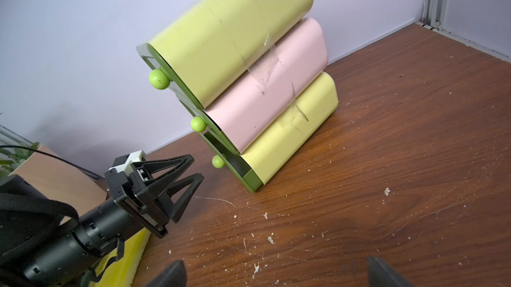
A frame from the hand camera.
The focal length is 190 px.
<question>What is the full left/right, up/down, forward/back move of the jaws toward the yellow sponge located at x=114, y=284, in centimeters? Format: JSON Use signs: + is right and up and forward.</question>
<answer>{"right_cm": -26.2, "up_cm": -22.7, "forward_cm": 13.4}</answer>
